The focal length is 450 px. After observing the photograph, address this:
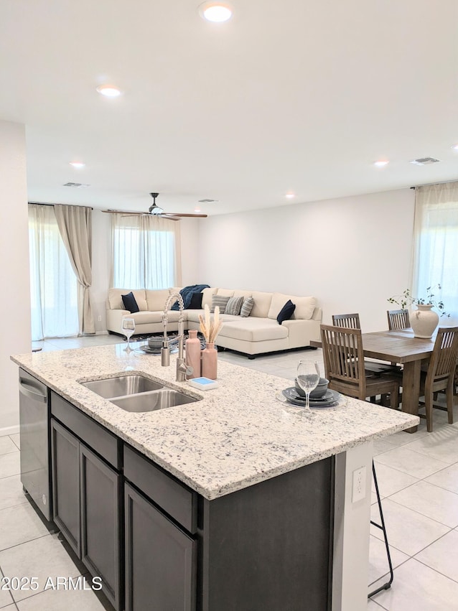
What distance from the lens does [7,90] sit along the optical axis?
296cm

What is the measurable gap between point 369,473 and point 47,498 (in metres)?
1.74

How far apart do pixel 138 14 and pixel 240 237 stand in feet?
24.6

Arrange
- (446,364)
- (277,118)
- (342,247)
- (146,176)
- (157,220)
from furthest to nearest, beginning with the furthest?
1. (157,220)
2. (342,247)
3. (146,176)
4. (446,364)
5. (277,118)

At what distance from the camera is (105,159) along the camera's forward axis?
4.87 metres

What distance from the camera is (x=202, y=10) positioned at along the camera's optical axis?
200 cm

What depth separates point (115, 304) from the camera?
29.8 feet

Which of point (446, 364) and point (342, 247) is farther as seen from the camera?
point (342, 247)

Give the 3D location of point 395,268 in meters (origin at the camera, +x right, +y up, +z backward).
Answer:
(2.48, 0.55, -6.66)

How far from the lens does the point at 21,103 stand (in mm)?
3190

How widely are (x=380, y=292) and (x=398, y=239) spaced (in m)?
0.84

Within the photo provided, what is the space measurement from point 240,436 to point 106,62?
2.20 metres

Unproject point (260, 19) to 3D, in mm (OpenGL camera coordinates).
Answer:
(145, 1331, -2088)

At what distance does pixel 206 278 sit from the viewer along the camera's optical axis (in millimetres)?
10570

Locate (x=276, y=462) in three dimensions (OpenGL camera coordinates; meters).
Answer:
(0.14, -0.47, -1.35)

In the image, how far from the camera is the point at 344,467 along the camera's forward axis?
158 cm

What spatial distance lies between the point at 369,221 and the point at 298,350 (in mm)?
2491

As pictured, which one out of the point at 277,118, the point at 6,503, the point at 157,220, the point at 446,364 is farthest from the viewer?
the point at 157,220

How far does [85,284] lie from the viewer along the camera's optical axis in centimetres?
887

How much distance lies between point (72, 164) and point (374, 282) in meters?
4.62

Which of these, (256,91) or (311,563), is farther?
(256,91)

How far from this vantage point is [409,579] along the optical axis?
2.16 metres

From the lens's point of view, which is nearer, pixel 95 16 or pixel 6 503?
pixel 95 16
